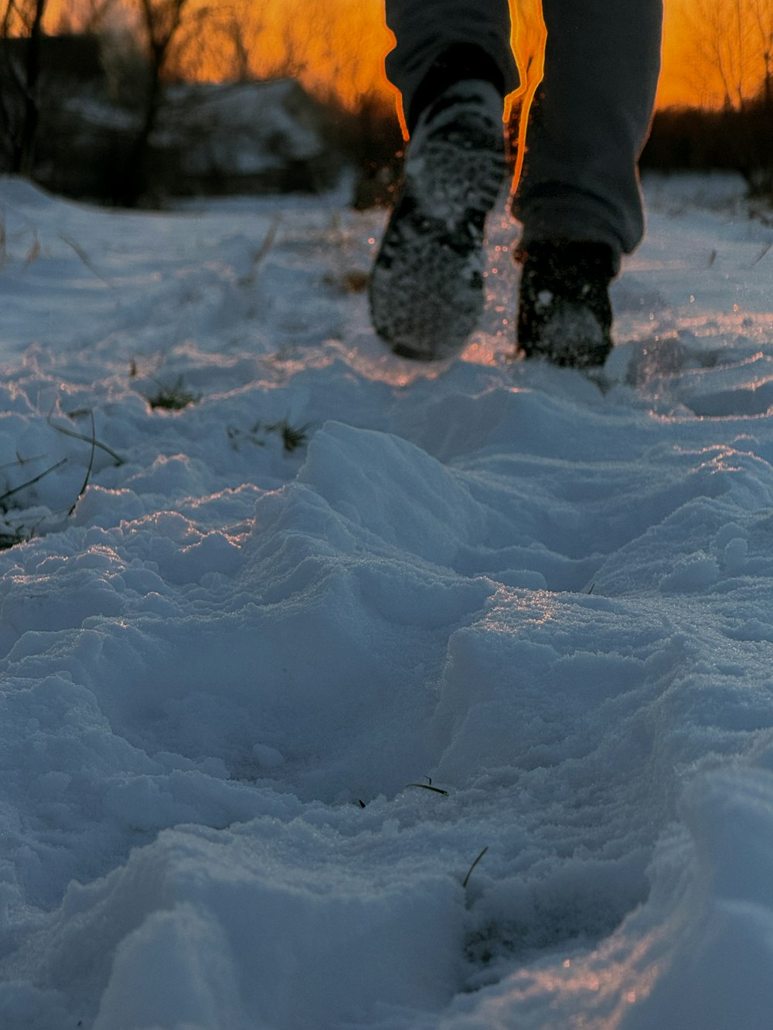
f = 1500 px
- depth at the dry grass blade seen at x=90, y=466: 118.5 centimetres.
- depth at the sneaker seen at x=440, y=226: 141.1 centimetres.
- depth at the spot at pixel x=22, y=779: 85.5 centimetres.
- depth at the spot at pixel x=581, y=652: 87.1 centimetres.
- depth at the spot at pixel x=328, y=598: 94.1 centimetres.
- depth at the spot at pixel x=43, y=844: 82.3 centimetres.
